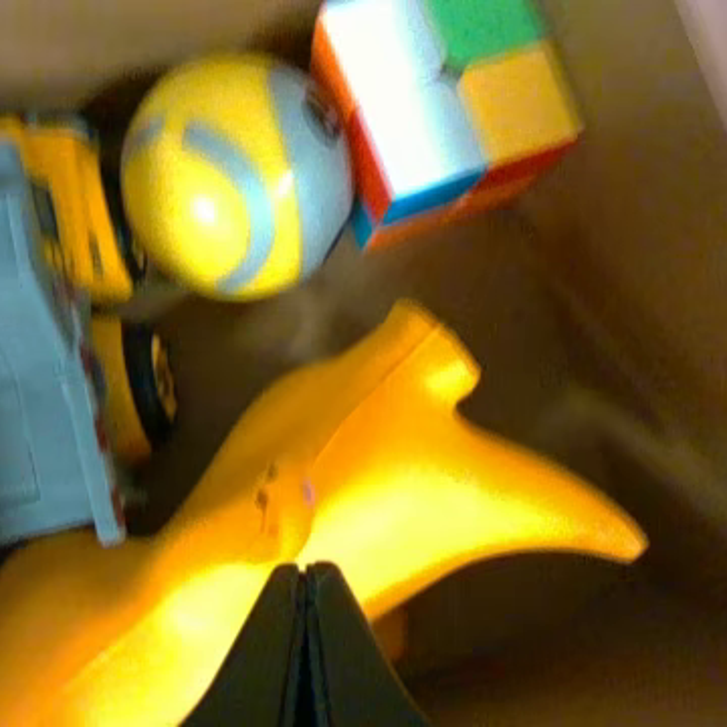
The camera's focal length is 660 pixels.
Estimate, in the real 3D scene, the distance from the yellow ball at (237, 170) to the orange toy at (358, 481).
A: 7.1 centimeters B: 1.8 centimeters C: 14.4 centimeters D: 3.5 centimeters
A: 7.1 centimeters
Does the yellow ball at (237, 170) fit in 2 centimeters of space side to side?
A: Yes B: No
B: No
